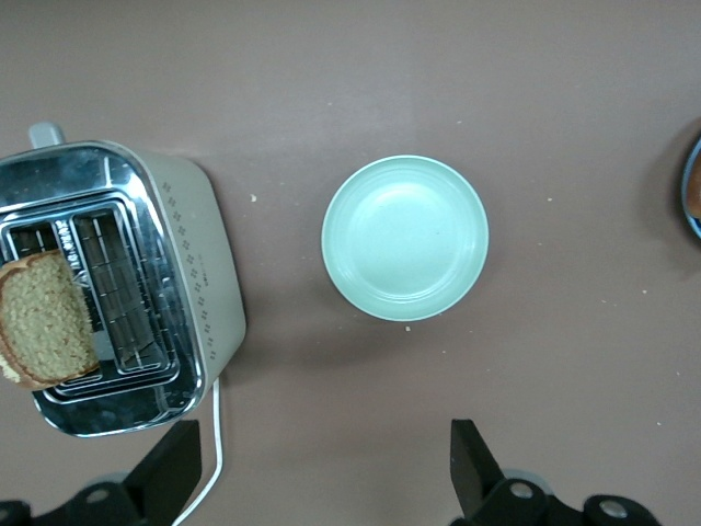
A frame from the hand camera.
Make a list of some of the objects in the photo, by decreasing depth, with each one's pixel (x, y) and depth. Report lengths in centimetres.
1. mint green plate: [404, 238]; 52.4 cm
2. white toaster: [142, 235]; 34.2 cm
3. bread slice: [46, 338]; 33.6 cm

